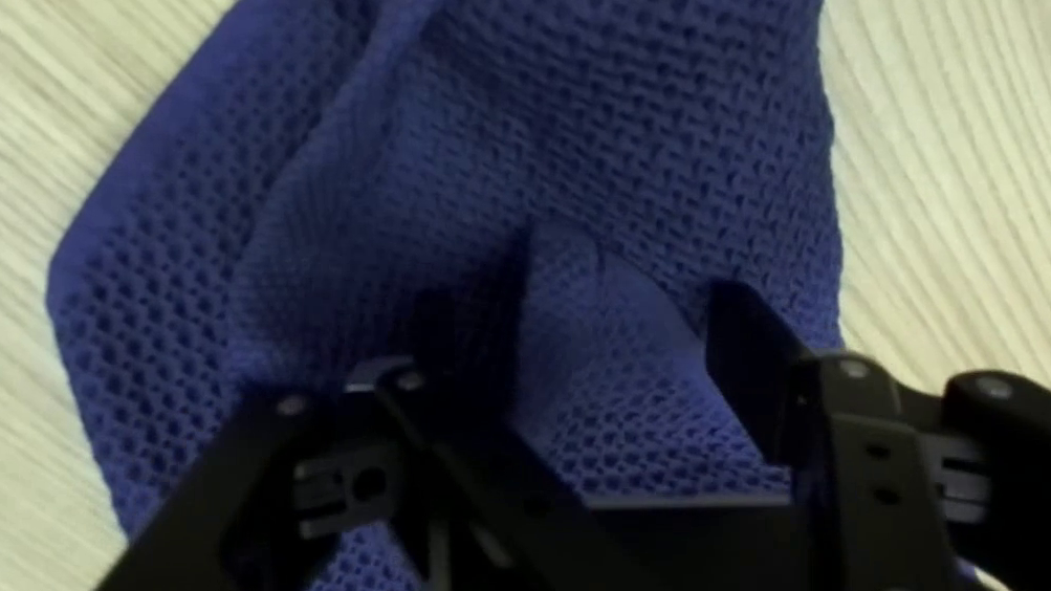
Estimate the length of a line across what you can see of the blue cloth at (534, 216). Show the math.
Actual size ≈ 16.4 cm
Opposite edges: (58, 251), (832, 195)
Apparent size = √((832 − 58)² + (251 − 195)²) = 776 px
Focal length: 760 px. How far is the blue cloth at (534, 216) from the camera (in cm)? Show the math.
Distance = focal length × actual size / apparent size = 760 × 16.4 / 776 = 16.1 cm
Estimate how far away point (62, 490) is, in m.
0.18
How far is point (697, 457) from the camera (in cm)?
18.1
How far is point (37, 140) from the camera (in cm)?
16.0
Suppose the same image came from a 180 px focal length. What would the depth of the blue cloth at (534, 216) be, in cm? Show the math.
Distance = focal length × actual size / apparent size = 180 × 16.4 / 776 = 3.8 cm
